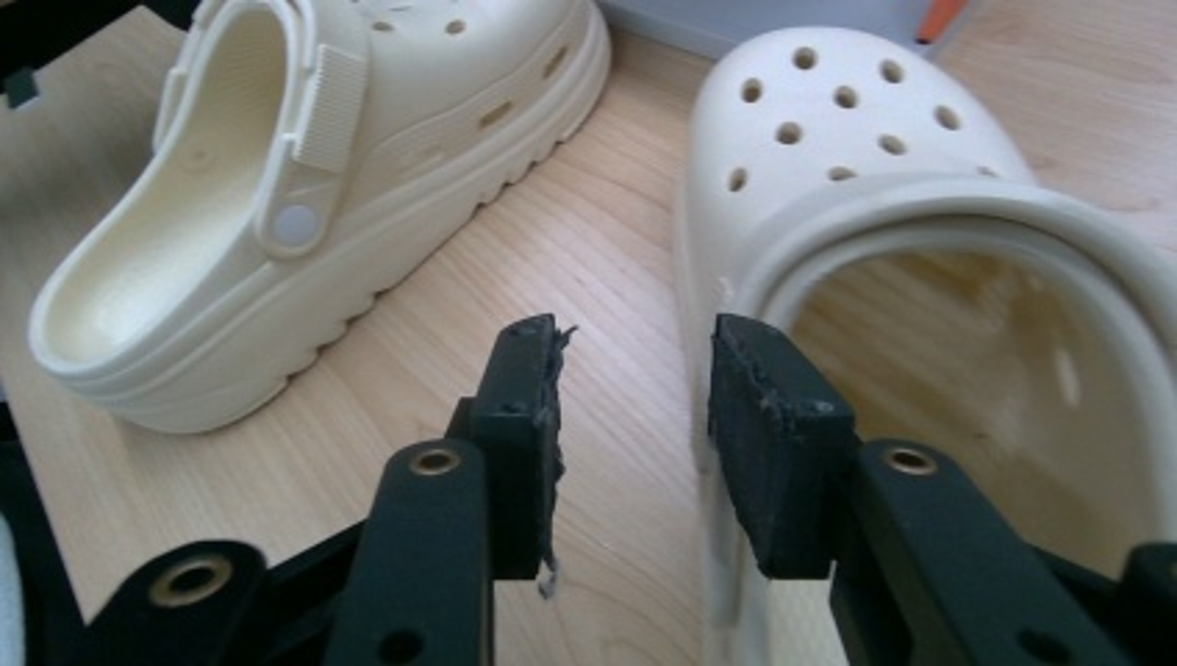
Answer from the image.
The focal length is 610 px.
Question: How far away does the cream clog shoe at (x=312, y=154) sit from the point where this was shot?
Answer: Approx. 8 inches.

